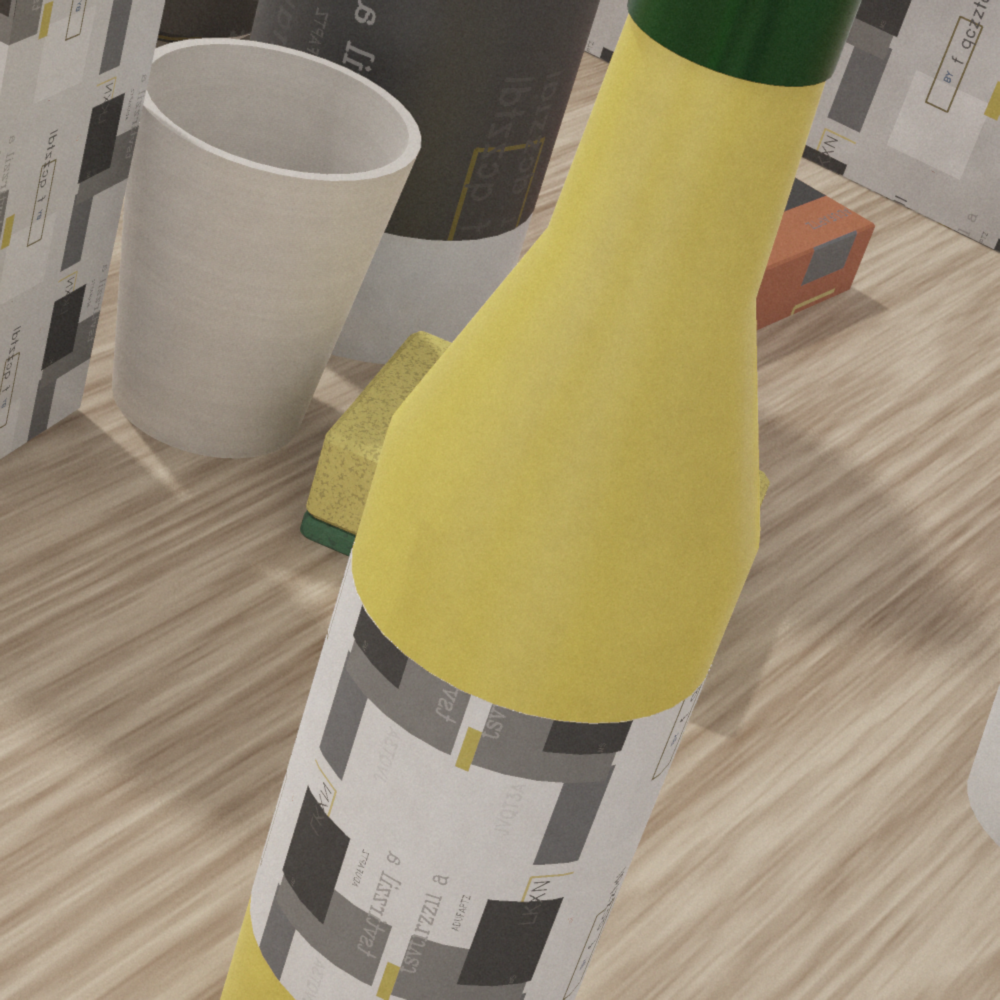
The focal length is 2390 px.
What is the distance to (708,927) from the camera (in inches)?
19.82

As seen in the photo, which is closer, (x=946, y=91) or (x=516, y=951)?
(x=516, y=951)

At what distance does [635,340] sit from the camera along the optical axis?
33.5cm

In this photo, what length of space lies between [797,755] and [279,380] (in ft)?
0.51

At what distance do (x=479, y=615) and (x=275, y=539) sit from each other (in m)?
0.23

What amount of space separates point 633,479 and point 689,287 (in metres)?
0.03

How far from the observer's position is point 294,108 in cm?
60.4

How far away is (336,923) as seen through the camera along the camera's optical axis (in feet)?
1.27

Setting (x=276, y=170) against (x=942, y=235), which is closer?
(x=276, y=170)

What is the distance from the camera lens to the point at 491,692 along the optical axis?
0.35 metres

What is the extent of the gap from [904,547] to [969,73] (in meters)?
0.23

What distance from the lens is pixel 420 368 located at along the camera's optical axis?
1.964 feet

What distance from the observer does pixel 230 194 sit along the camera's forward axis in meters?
0.55

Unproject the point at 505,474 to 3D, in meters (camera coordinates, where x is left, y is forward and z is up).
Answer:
(-0.001, 0.342, 0.004)

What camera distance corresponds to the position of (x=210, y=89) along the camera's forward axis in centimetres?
59.6

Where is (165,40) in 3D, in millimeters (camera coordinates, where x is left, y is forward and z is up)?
(110, 787, 151)

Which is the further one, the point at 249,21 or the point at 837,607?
the point at 249,21
